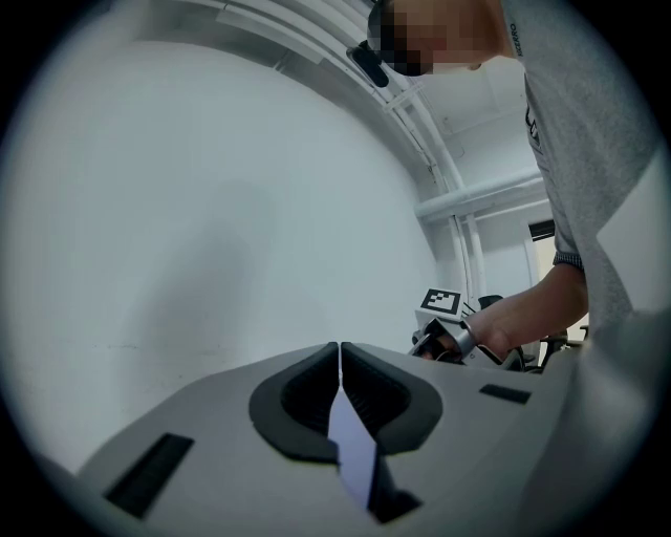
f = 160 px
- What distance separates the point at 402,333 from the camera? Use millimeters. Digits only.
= 866
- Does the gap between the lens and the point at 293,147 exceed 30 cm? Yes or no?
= yes
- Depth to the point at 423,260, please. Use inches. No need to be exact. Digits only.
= 49
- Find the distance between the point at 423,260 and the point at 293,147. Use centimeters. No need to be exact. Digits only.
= 123
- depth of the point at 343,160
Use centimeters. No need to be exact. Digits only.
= 75
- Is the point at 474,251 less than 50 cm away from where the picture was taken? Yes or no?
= no
